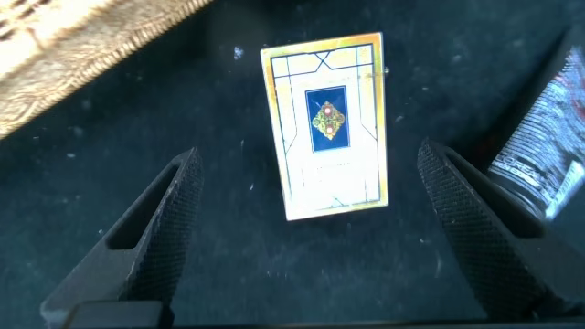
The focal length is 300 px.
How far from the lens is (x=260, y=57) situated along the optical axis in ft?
0.53

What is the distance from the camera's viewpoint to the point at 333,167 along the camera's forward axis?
0.17m

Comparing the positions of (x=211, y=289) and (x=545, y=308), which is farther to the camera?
(x=211, y=289)

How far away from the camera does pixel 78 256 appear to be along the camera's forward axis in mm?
193

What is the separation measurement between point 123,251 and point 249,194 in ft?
0.38

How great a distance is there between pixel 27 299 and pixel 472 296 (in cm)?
31.6

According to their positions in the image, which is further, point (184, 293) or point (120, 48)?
point (184, 293)

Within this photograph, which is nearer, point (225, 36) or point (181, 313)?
point (225, 36)

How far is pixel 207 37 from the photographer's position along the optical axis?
15.8 centimetres

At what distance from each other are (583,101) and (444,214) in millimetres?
136

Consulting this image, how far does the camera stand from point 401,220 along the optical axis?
197mm

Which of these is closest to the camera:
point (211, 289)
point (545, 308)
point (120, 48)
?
point (545, 308)

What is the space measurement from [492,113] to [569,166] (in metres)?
0.05

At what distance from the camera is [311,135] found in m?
0.16

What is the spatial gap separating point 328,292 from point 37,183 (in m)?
0.20

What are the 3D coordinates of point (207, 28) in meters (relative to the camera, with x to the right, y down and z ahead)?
(-0.042, -0.072, 0.156)

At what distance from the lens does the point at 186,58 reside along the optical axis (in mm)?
161

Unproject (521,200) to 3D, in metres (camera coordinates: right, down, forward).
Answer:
(0.122, 0.019, 0.152)

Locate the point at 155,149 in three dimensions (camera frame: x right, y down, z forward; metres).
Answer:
(-0.078, -0.008, 0.175)

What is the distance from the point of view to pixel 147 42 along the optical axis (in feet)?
0.52

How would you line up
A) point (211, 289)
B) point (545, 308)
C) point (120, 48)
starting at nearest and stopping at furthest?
point (545, 308) → point (120, 48) → point (211, 289)

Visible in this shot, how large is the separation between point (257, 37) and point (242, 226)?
11.5 centimetres

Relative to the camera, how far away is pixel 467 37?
16.2 cm
